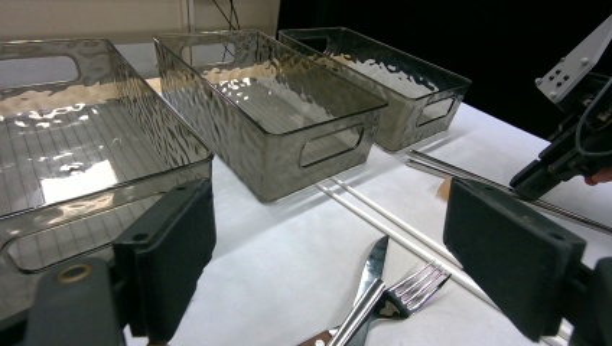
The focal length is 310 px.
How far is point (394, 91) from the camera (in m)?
0.362
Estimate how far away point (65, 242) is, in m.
0.225
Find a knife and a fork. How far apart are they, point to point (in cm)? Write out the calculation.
Knife: at (374, 261), depth ≈ 25.0 cm
Fork: at (401, 299), depth ≈ 23.4 cm
Difference in the image plane ≈ 3.0 cm
Depth difference = 25.0 - 23.4 = 1.6 cm
Total distance = √(difference in the image plane² + depth difference²) = √(3.0² + 1.6²) = 3.4 cm
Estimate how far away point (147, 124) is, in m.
0.322
